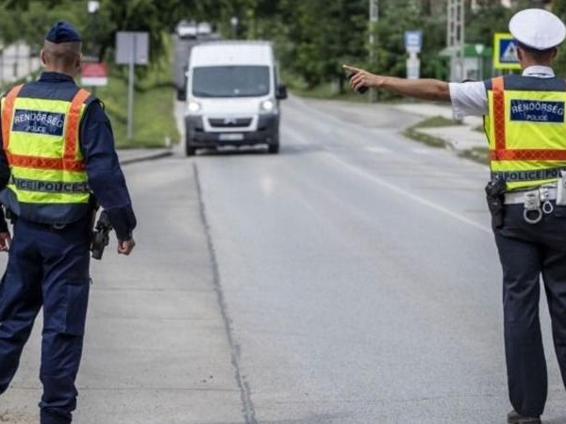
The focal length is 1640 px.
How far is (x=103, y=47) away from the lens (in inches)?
2399

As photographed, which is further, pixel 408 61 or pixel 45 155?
pixel 408 61

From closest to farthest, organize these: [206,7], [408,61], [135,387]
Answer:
[135,387] → [408,61] → [206,7]

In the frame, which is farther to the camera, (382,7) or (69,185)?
(382,7)

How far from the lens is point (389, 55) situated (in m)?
77.1

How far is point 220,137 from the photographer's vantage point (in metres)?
36.6

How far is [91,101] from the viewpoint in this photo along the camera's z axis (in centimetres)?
699

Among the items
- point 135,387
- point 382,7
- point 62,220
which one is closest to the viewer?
point 62,220

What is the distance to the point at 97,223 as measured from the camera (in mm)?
7078

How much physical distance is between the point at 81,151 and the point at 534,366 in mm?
2272

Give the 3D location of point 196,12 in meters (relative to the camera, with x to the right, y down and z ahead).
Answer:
(-3.44, -7.95, 65.22)

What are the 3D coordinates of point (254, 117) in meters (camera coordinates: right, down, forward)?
(-0.64, -2.12, 36.65)

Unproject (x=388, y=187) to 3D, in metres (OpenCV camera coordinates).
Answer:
(1.68, -0.38, 26.19)

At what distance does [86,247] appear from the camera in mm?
7054

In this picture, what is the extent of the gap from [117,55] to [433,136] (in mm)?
10423

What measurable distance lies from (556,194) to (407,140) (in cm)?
3983

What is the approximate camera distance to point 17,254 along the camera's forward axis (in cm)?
706

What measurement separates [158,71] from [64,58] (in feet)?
216

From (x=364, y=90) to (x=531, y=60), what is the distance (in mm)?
798

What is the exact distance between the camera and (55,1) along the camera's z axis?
61.0 meters

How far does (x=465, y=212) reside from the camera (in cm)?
2113

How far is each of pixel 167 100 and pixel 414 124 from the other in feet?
56.4
